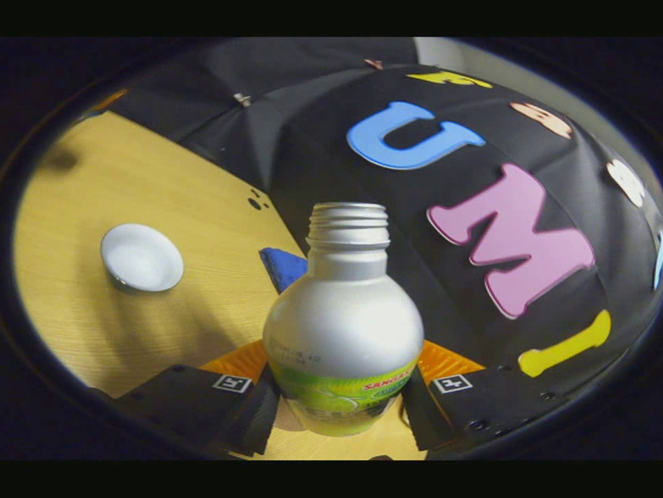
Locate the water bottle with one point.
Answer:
(344, 325)

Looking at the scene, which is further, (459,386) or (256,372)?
(256,372)

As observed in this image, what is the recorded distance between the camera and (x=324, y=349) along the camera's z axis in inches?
2.98

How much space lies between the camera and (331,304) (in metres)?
0.084

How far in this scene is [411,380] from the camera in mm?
87

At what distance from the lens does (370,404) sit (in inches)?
3.10

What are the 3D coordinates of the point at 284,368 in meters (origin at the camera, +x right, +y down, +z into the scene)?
(-0.022, 0.060, 0.082)

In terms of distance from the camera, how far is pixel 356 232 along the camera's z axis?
83 millimetres

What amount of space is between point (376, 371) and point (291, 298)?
5.0 cm

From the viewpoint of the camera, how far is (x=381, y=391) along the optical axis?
76mm

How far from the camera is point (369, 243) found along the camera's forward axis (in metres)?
0.085

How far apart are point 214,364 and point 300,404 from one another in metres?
0.053

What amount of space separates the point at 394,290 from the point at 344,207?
0.046 metres

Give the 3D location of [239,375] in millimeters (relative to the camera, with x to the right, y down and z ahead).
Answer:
(-47, 71, 84)

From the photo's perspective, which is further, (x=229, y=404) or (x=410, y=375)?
(x=410, y=375)

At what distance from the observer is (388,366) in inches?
2.94

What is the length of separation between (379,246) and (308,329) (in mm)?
48
